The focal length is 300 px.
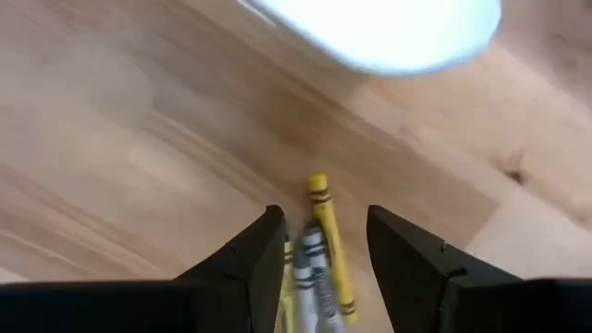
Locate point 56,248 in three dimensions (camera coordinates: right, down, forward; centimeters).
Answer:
(-13.1, 4.4, 15.8)

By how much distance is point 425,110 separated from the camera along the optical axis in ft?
0.464

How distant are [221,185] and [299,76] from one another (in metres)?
0.065

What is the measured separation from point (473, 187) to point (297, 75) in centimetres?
10.2

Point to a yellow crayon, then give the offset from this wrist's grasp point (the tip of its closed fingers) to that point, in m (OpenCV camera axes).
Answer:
(329, 242), offset (0.004, 0.020, 0.041)

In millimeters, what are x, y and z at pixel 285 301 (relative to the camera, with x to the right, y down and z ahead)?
(-9, 72, 160)

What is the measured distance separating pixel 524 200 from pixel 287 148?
121 mm

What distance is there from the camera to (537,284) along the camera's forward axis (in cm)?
3.9

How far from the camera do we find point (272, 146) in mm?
146

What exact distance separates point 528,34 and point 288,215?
0.457ft

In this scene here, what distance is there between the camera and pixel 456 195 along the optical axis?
5.85 inches

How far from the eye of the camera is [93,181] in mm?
151

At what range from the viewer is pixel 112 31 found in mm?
137

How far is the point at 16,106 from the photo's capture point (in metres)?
0.145

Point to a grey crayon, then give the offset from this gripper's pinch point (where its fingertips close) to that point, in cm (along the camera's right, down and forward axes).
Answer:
[314,264], offset (-0.4, 3.1, 4.3)

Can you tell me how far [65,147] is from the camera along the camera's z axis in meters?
0.148
